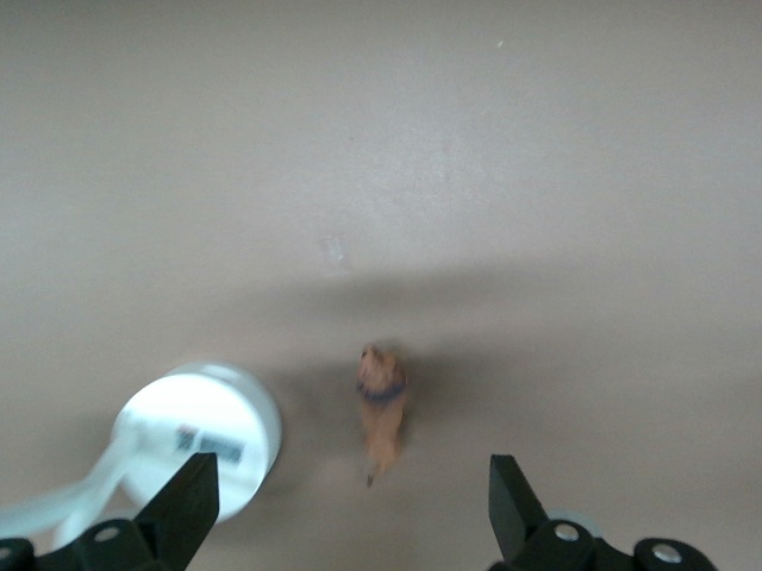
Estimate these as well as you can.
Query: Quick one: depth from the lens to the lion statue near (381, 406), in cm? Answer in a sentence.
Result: Along the camera's viewing axis, the lion statue near (381, 406) is 30.5 centimetres out.
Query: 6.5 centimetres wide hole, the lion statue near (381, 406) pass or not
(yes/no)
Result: yes
